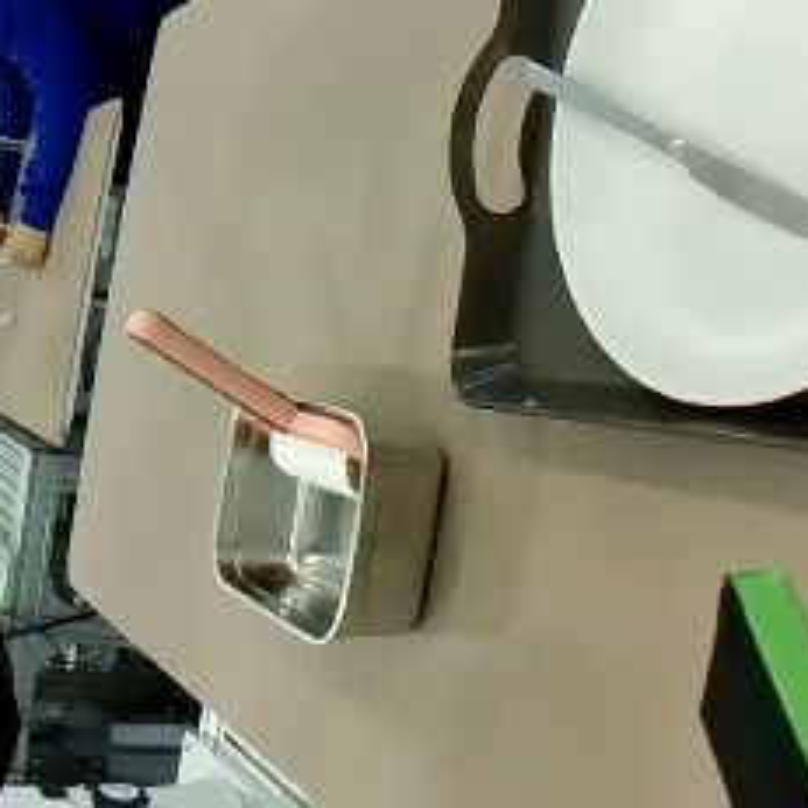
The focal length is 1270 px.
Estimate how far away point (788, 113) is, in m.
0.489
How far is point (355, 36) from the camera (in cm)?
88.3
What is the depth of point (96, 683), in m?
2.551
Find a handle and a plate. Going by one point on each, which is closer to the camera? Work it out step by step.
Handle: pixel (145, 323), depth ~ 67.0 cm
Plate: pixel (736, 22), depth ~ 52.8 cm
Comparison: 52.8 < 67.0
Closer: plate
